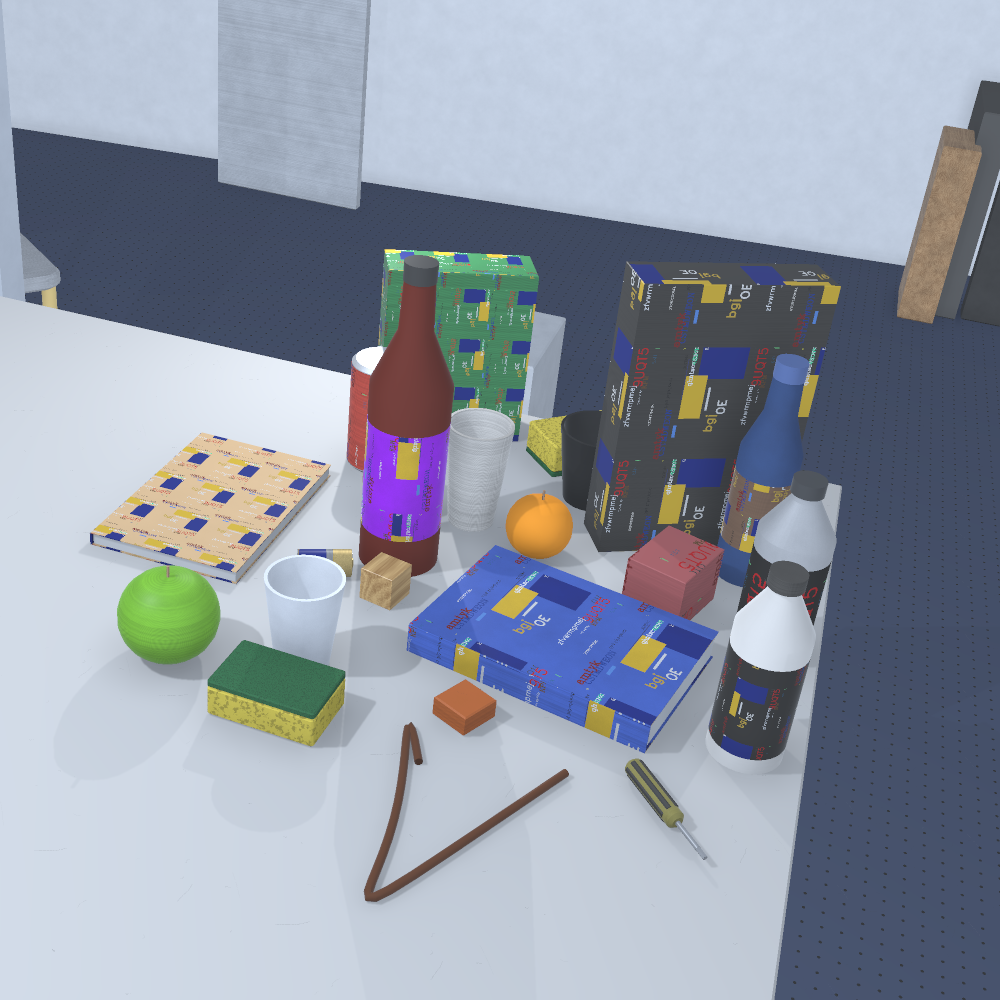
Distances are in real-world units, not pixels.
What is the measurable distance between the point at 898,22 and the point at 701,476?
3422 mm

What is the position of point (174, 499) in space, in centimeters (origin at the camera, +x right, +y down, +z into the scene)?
(-31.8, 0.0, 133.6)

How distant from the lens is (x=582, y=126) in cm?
456.4

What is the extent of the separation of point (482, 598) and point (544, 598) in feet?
0.19

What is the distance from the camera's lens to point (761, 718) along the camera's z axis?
107.2cm

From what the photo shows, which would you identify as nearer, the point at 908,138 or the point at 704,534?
the point at 704,534

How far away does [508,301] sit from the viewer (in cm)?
144.6

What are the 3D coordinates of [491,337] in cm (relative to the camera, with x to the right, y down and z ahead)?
(-0.9, -17.4, 146.5)

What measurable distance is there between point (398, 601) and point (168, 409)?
0.43 m

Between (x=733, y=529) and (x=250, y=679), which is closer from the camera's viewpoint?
(x=250, y=679)

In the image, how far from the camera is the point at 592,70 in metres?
4.47

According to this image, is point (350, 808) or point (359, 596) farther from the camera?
point (359, 596)

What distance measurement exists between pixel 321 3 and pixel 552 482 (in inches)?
126.04

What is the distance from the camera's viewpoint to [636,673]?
115.2 cm

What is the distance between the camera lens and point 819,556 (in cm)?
116.6

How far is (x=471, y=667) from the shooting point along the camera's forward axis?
3.816ft

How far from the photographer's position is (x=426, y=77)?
179.67 inches

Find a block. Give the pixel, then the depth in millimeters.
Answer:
[385, 581], 1227 millimeters
